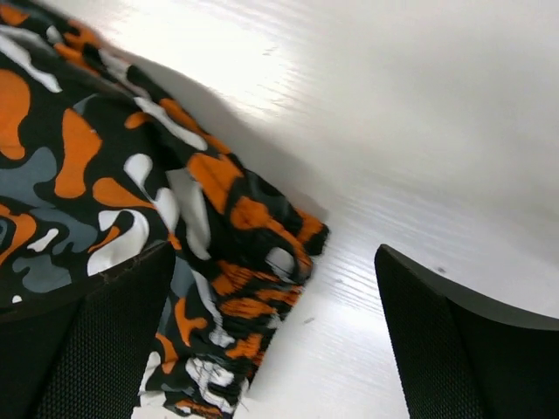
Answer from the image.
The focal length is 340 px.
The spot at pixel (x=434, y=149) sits 0.18 m from the camera.
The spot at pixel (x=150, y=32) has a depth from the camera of 0.19 m.
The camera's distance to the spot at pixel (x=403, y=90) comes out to 0.18 m.
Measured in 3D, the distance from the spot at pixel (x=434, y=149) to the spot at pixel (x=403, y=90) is 0.04 m.
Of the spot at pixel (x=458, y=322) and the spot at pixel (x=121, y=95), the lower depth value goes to the spot at pixel (x=458, y=322).
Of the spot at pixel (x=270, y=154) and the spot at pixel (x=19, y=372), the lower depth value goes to the spot at pixel (x=19, y=372).
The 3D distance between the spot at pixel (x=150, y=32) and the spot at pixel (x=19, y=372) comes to 0.18 m.
